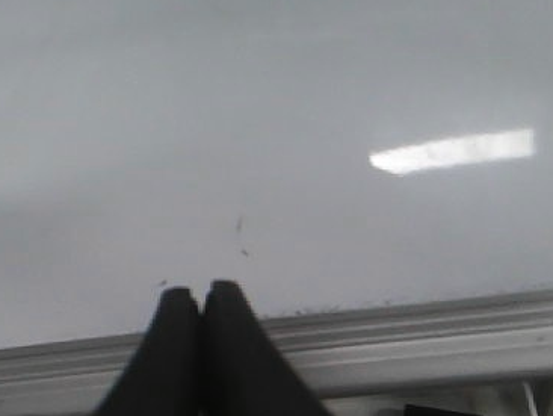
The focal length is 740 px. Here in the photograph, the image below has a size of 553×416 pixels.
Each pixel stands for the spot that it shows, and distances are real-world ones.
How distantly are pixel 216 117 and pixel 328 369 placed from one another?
6.6 cm

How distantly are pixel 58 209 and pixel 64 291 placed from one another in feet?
0.072

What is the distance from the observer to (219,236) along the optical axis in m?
0.189

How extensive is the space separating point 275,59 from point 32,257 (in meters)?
0.083

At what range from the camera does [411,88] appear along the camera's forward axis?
182mm

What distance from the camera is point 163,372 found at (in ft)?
0.288

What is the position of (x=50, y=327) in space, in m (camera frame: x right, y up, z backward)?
(-0.060, -0.032, -0.194)

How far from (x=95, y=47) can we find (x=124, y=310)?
0.069 meters

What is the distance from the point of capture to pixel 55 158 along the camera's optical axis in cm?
19.0

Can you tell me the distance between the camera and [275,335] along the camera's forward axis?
18.4 centimetres

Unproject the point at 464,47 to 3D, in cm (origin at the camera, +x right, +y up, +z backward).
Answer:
(4.5, 3.8, -18.0)

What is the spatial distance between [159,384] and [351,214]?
0.107 m

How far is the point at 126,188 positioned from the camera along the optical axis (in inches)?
7.50

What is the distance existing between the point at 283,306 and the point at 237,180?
0.033 metres

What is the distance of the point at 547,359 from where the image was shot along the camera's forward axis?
0.576 ft

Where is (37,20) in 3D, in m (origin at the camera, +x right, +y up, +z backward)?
(-0.062, 0.048, -0.184)

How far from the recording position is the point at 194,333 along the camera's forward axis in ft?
0.320

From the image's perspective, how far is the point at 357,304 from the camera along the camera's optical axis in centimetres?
18.3
